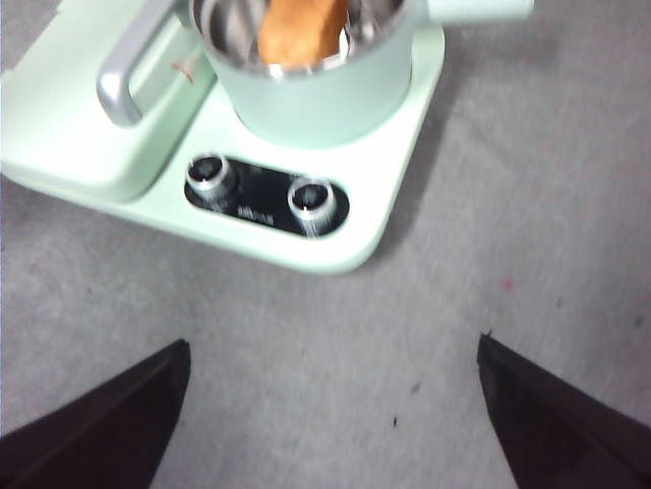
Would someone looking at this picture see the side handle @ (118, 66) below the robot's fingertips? No.
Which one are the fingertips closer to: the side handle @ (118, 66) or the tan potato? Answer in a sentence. The jaws are nearer to one of the side handle @ (118, 66) and the tan potato, namely the tan potato.
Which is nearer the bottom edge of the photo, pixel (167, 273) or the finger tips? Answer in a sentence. The finger tips are closer to the bottom edge than pixel (167, 273).
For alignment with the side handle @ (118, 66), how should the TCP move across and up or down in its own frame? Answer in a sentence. Aligning the claw with the side handle @ (118, 66) in the gripper's own frame takes 6.1 inches to the left and 2.8 inches up.
